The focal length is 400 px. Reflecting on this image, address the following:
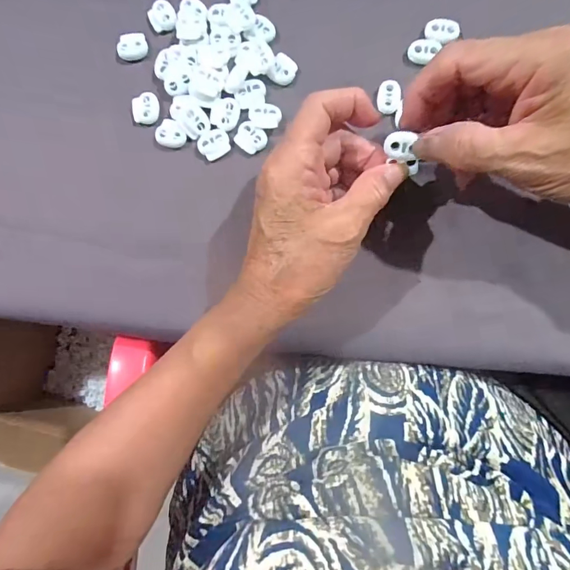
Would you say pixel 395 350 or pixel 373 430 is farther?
pixel 395 350

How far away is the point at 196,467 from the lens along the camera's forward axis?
1.024 ft

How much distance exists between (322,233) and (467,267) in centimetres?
11.3

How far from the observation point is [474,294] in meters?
0.260

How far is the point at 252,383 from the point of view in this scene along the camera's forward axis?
31.5 cm

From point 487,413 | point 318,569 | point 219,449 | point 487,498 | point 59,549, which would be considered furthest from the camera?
point 219,449

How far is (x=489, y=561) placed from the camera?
0.172 metres

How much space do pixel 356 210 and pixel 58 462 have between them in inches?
8.89

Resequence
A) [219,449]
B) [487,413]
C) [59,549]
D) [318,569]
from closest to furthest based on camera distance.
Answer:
[318,569]
[59,549]
[487,413]
[219,449]

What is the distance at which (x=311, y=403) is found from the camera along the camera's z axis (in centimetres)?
27.1

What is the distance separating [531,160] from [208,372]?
19.3 centimetres

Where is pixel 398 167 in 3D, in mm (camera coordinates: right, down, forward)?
(65, -67, 231)

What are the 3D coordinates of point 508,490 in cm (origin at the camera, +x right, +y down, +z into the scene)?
(11.6, 10.6, 20.9)

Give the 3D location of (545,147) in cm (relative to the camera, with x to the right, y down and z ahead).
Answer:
(11.9, -6.3, 18.5)

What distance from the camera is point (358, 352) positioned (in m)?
0.270

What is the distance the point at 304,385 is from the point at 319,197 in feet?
0.444

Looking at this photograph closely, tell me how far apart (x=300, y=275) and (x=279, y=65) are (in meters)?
0.164

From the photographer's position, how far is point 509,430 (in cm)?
25.2

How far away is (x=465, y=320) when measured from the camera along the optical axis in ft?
0.860

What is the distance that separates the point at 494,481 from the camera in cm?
21.4

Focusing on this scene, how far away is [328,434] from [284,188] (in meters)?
0.148

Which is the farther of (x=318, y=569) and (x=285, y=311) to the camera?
(x=285, y=311)

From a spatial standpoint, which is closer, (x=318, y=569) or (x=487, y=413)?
(x=318, y=569)
